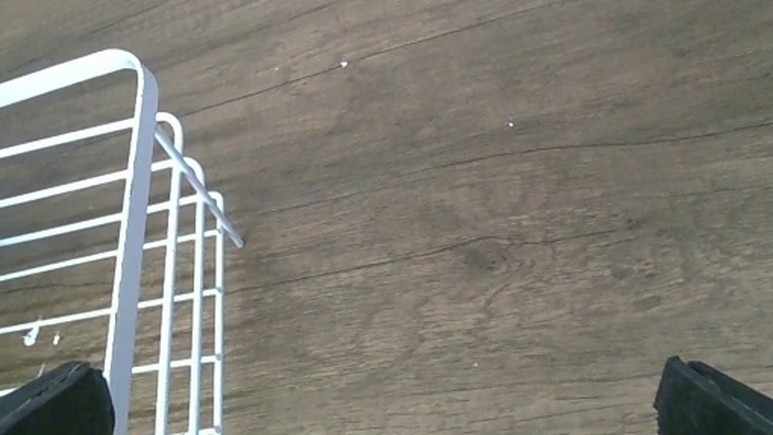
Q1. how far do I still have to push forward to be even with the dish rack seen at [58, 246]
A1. 219 millimeters

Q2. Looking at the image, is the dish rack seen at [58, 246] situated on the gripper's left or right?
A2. left

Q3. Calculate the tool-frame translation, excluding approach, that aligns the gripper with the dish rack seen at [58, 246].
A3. 187 millimeters to the left and 105 millimeters down

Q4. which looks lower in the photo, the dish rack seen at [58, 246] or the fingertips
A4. the fingertips

